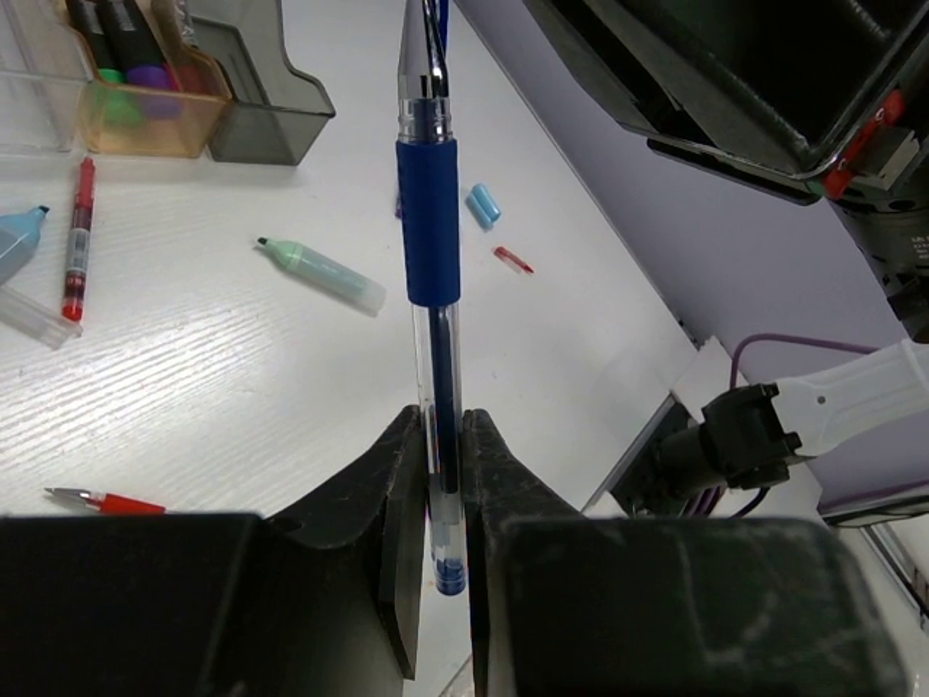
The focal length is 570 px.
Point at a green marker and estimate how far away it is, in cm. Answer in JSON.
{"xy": [298, 260], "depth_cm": 41.6}
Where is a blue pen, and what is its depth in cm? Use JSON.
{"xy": [427, 148], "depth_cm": 9.2}
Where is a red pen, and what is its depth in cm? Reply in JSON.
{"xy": [79, 240], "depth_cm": 32.8}
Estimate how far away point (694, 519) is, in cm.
3.4
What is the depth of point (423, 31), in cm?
8.5
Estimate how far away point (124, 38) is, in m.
0.385
